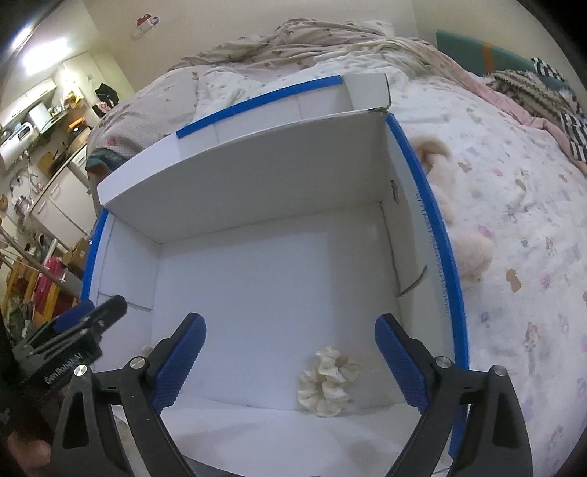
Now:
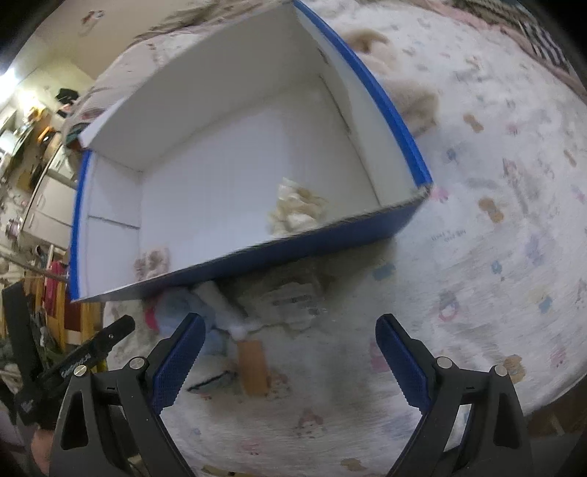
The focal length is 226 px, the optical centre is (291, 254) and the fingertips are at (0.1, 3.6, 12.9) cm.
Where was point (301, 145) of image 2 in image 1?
[346, 295]
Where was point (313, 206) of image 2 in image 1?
[348, 375]
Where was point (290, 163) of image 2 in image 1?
[331, 315]
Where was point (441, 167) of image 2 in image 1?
[472, 331]
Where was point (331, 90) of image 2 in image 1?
[389, 229]
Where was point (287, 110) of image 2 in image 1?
[336, 239]
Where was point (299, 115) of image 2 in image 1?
[350, 253]
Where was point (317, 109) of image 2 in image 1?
[370, 250]
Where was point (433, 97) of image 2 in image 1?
[490, 260]
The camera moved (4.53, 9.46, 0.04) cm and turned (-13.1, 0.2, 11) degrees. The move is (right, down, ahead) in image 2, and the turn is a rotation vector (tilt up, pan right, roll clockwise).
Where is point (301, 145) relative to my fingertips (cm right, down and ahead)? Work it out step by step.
Match in image 1: (346, 295)
Lens distortion: too large to triangulate
Estimated depth: about 21.8 cm
Right of the camera: about 1.0 cm
Down from the camera: about -11.5 cm
Offset = (right, down, depth) - fingertips = (1.0, -11.5, 21.8) - (0.1, 3.6, 12.9) = (0.9, -15.1, 8.9) cm
Would the fingertips close on that exact spot? no
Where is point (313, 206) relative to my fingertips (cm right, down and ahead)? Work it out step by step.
Match in image 1: (348, 375)
Lens distortion: too large to triangulate
Estimated depth: about 19.4 cm
Right of the camera: about 1.9 cm
Down from the camera: about -4.3 cm
Offset = (right, down, depth) - fingertips = (1.9, -4.3, 19.4) - (0.1, 3.6, 12.9) = (1.8, -7.9, 6.5) cm
Would the fingertips close on that exact spot? no
